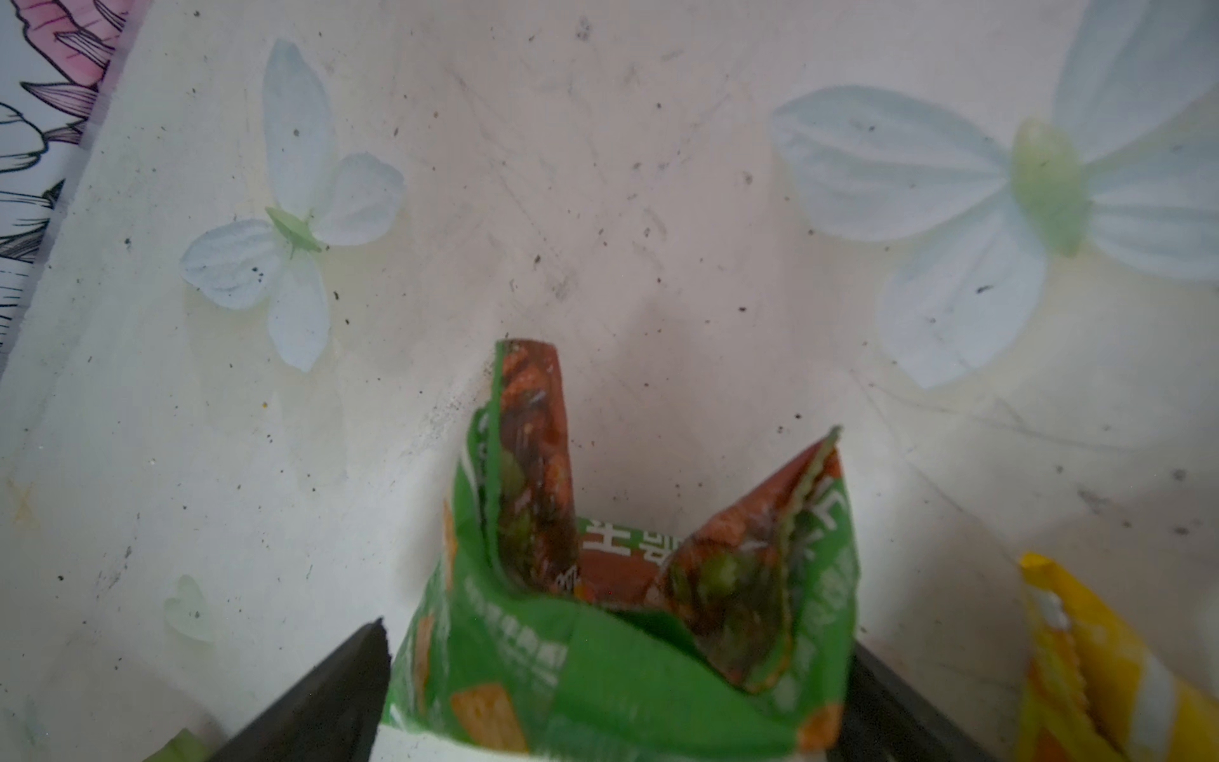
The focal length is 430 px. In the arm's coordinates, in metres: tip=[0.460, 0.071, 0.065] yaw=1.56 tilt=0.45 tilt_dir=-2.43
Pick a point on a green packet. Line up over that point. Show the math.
Green packet: at (594, 639)
Spot straight below the gripper: (635, 553)
Gap right in the picture: about 0.009 m, ignoring height (the point only appears left of the landing spot because of the viewpoint)
Gap up in the picture: about 0.022 m, ignoring height (the point only appears below the landing spot because of the viewpoint)
Picture right, in the arm's axes = (cos(yaw), sin(yaw)) = (cos(1.56), sin(1.56)) = (0.011, 1.000)
Picture up, in the arm's axes = (-sin(yaw), cos(yaw)) = (-1.000, 0.011)
Move = gap right * picture right + gap up * picture up = 0.009 * (0.011, 1.000) + 0.022 * (-1.000, 0.011) = (-0.022, 0.009) m
Target = tip + move = (0.460, 0.071) + (-0.022, 0.009) = (0.438, 0.080) m
Distance to move = sqrt((-0.022)^2 + 0.009^2) = 0.024 m
Lined up before moving (within 0.02 m)? 0.024 >= 0.02, so no
